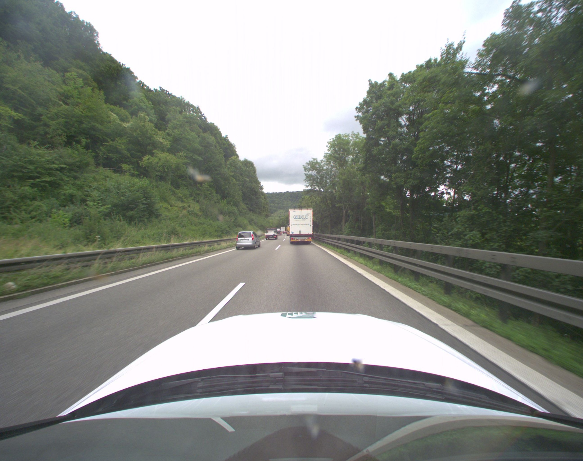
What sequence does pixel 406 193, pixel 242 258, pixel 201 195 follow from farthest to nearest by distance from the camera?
pixel 201 195 → pixel 406 193 → pixel 242 258

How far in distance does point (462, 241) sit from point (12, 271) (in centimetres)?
1447

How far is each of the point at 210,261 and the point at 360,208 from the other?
69.6 feet

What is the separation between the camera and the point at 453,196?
31.1 ft

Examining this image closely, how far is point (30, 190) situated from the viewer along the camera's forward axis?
59.0 ft

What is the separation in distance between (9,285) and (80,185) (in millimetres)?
26129

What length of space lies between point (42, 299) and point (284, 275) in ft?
19.6

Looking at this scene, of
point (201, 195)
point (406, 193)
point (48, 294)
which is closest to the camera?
point (48, 294)

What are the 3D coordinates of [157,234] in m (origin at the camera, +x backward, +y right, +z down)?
(-20.89, -13.22, 0.53)

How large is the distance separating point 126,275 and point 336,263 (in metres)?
8.06

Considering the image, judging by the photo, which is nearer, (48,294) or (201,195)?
(48,294)

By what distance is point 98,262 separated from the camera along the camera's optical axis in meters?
7.73

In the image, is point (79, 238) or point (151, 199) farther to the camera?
point (151, 199)

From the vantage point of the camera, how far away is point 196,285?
6043mm

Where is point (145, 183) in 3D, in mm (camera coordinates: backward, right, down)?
(-26252, -18086, -5382)

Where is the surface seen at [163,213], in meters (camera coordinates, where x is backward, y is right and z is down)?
(-29.40, -17.75, -2.01)

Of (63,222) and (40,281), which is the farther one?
(63,222)

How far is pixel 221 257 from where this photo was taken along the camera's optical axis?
42.0ft

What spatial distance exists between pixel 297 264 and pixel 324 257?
2675mm

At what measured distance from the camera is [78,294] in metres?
5.41

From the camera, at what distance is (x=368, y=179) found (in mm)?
23695

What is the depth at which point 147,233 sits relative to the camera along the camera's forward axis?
65.8ft

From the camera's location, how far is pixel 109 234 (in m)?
14.2
